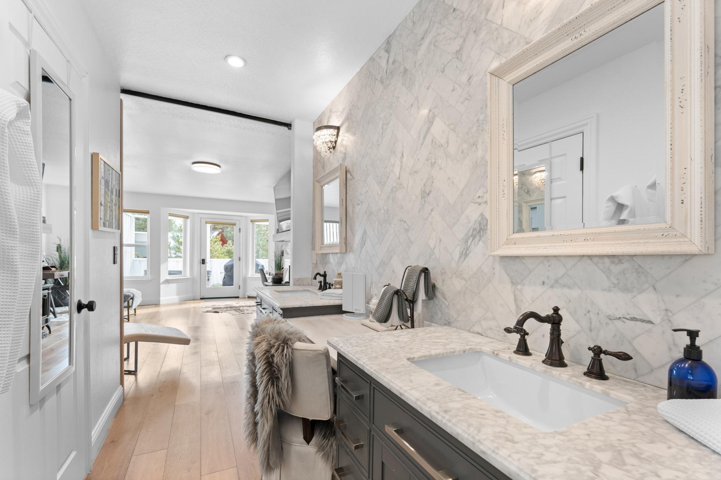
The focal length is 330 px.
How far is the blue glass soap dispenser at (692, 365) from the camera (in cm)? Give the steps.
Edges: (692, 329), (692, 398)
Actual span ≈ 14.4 cm
Span in the image = 398 - 329 = 69 px
Depth = focal length · actual span / span in the image = 330 · 14.4 / 69 = 68.9 cm
